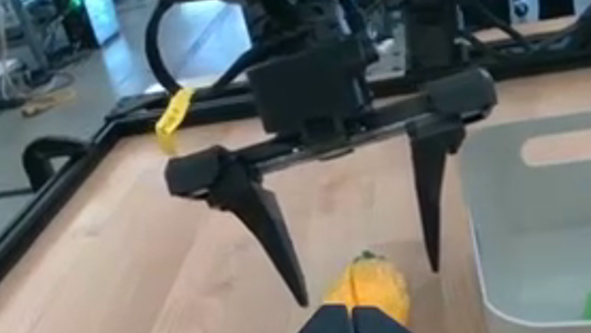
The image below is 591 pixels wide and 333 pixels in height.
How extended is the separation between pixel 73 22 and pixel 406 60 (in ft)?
14.704

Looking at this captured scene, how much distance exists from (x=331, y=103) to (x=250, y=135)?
0.373m

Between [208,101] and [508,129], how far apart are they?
432mm

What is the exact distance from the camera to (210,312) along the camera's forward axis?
0.452 meters

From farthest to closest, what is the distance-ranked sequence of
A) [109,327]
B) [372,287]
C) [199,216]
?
[199,216], [109,327], [372,287]

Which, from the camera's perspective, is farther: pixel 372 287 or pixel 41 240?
pixel 41 240

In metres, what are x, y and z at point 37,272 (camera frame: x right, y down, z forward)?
(-0.209, 0.086, 0.551)

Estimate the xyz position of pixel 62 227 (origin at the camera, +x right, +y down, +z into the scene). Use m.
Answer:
(-0.209, 0.055, 0.615)

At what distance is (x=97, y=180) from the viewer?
27.41 inches

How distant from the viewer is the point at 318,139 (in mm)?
374

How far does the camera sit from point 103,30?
4929 mm

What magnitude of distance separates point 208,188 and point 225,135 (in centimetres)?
36.4

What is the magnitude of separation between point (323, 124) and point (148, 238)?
25.1 centimetres

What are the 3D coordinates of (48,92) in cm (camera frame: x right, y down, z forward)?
(-150.2, -44.1, 422.2)

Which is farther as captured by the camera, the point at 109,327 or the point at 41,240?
the point at 41,240

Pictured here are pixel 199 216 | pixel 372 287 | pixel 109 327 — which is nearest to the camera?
pixel 372 287

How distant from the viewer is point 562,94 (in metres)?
0.647

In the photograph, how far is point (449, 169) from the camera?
0.560 m

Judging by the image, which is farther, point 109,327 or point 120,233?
point 120,233

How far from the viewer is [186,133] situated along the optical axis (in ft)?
2.509

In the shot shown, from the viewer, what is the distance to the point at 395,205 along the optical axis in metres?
0.528

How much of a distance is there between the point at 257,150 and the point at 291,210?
0.584 ft

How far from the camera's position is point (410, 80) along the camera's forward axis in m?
0.731
